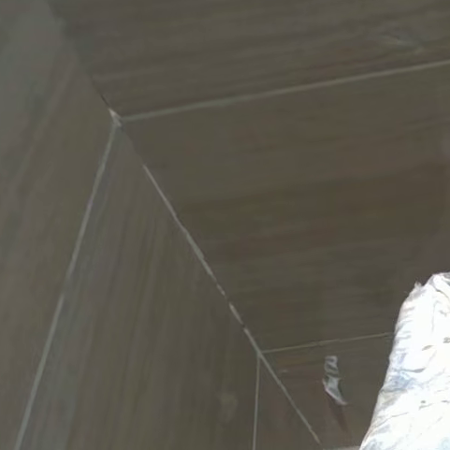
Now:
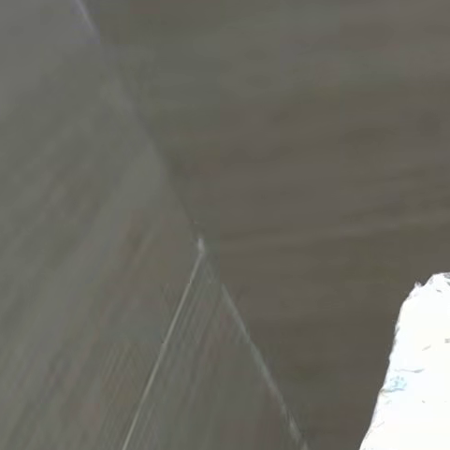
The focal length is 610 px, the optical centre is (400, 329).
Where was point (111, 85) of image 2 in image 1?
out of view
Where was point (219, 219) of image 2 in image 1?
[129, 84]
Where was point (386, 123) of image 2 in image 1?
out of view
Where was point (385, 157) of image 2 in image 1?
[306, 8]
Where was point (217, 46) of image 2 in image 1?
out of view
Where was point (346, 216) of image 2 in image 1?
[268, 78]
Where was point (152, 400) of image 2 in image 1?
[78, 281]
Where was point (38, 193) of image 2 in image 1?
out of view
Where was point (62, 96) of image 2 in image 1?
out of view
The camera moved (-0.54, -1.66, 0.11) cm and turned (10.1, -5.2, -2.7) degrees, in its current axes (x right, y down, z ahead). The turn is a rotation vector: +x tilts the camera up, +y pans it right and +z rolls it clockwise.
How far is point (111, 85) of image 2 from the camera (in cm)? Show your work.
Match in image 1: out of view, so can't triangulate
Depth by eye: about 36.0 cm
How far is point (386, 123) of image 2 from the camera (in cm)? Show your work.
Match in image 1: out of view, so can't triangulate
Depth by eye: about 38.9 cm
